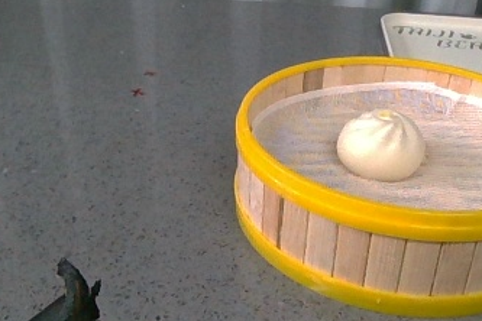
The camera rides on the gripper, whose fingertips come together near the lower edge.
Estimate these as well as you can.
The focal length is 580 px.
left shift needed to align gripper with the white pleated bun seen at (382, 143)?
nope

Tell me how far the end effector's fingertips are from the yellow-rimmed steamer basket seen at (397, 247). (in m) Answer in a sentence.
The gap from the gripper tips to the yellow-rimmed steamer basket seen at (397, 247) is around 0.199 meters.

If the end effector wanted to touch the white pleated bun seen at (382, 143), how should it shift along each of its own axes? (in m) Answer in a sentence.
You'd move 0.057 meters to the right, 0.092 meters down and 0.255 meters forward.

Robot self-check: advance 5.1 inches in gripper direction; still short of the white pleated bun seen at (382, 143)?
yep

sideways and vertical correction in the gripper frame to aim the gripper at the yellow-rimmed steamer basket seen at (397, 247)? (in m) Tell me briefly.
Move 0.051 meters to the right and 0.106 meters down.

